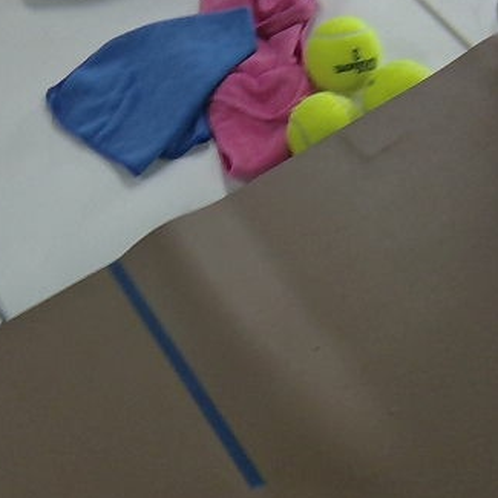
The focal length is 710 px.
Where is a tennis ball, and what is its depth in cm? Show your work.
Location: (344, 51)
Opposite edges: (313, 82), (368, 27)
Size in the image = √((368 - 313)² + (82 - 27)²) = 78 px
Actual size ≈ 7.0 cm
Distance from the camera = focal length · actual size / size in the image = 710 · 7.0 / 78 = 63.7 cm
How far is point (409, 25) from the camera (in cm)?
71.5
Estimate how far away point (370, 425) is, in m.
0.46
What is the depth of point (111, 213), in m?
0.65
